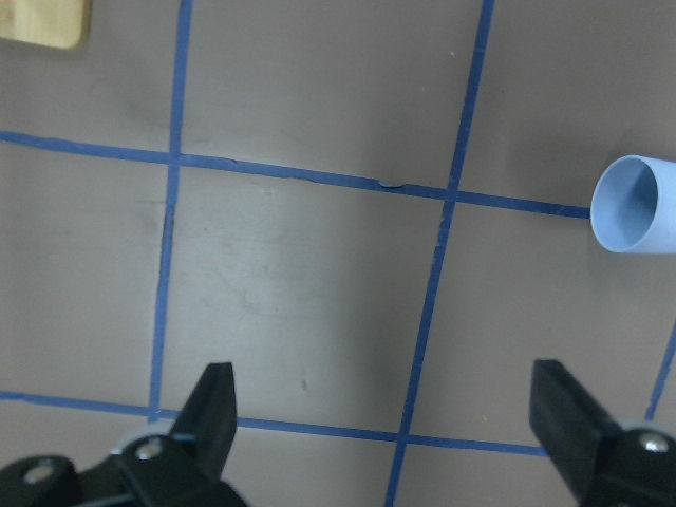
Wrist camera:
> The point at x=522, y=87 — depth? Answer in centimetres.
41.4 cm
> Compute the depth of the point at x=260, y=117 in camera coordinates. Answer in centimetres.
41.2 cm
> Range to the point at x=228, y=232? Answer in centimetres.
43.2 cm
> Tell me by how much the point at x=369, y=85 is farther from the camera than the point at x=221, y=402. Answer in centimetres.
27.9 cm
